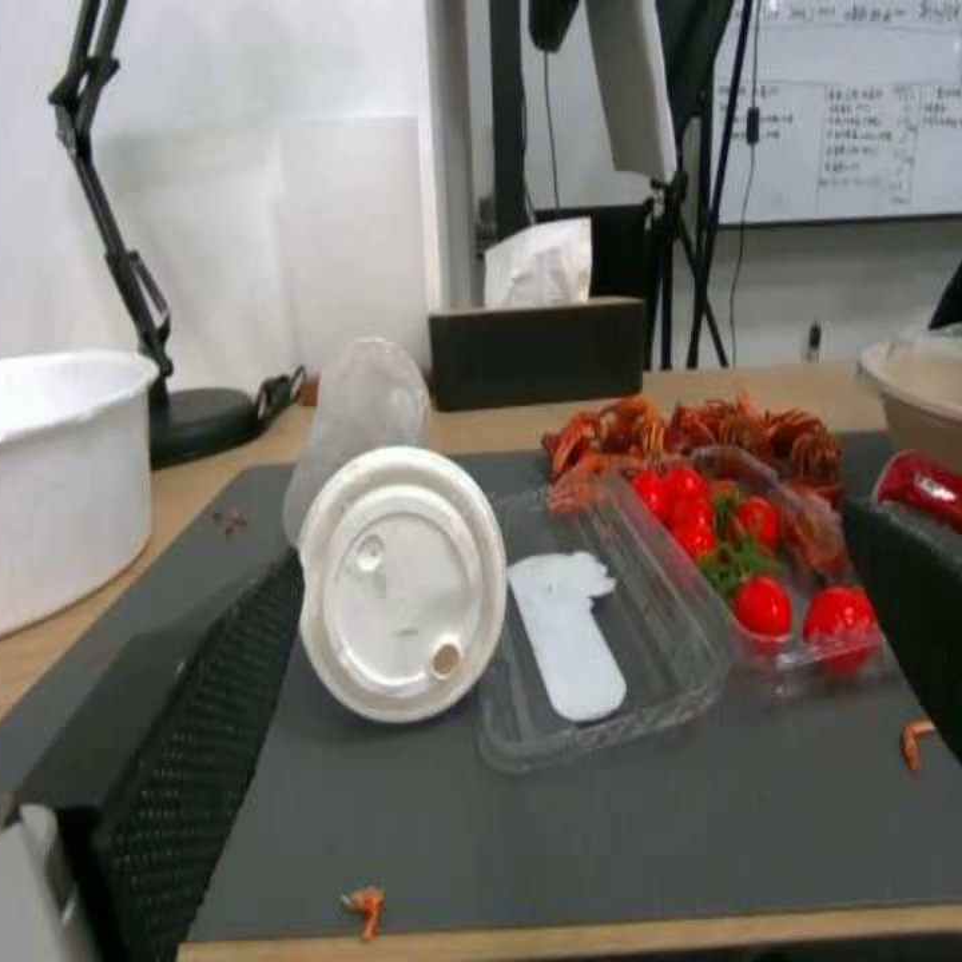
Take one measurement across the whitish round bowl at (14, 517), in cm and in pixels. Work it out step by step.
Actual span ≈ 17.6 cm
Opposite edges: (14, 358), (14, 628)
Apparent span = 628 − 358 = 270 px
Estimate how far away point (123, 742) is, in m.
0.072
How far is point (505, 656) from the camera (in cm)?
32.2
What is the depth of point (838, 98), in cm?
232.5
